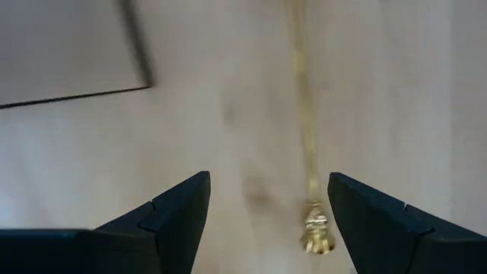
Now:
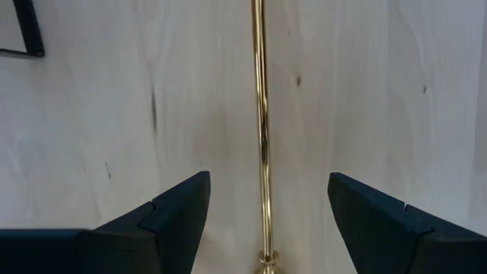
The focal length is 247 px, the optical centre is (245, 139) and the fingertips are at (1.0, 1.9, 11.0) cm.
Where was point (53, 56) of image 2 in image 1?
[162, 85]
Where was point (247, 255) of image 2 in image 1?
[298, 205]
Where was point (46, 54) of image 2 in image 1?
[157, 84]
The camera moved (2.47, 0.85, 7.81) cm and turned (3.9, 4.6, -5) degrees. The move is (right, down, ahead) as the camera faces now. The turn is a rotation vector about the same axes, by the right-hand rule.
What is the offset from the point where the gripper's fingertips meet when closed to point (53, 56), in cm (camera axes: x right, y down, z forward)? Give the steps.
In image 1: (162, 85)
Lens distortion: small
Without the rotation = (162, 85) rotated by (-3.9, -4.6, 5) degrees = (145, 93)
Shift in x = 145 − 53 = 92 px
Pixels from centre = 145 − 245 = -100 px
Depth = (focal length × move right − pixels from centre × move ahead) / shift = (247 × 2.47 − (-100) × 7.81) / 92 = (610.09 − (-781)) / 92 = 1391.09 / 92 = 15.1 cm
Right of the camera ≈ -11.9 cm
Down from the camera ≈ -5.1 cm
From the fingertips = (right, down, depth) − fingertips = (-11.9, -5.1, 15.1) − (1.0, 1.9, 11.0) = (-12.9, -7.0, 4.1) cm
Between the fingers? no
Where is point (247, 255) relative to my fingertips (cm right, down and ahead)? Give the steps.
In image 1: (298, 205)
Lens distortion: small
Without the rotation = (298, 205) rotated by (-3.9, -4.6, 5) degrees = (272, 226)
Shift in y = 226 − 255 = -29 px
Pixels from centre = 226 − 139 = 87 px
Depth = (focal length × move down − pixels from centre × move ahead) / shift = (247 × 0.85 − 87 × 7.81) / (-29) = (209.95 − 679.47) / (-29) = -469.52 / (-29) = 16.2 cm
Right of the camera = (x − centre x) × depth / focal length = (247 − 245) × 16.2 / 247 = 0.1 cm
Down from the camera = (y − centre y) × depth / focal length = (255 − 139) × 16.2 / 247 = 7.6 cm
From the fingertips = (right, down, depth) − fingertips = (0.1, 7.6, 16.2) − (1.0, 1.9, 11.0) = (-0.9, 5.7, 5.2) cm
Between the fingers? no
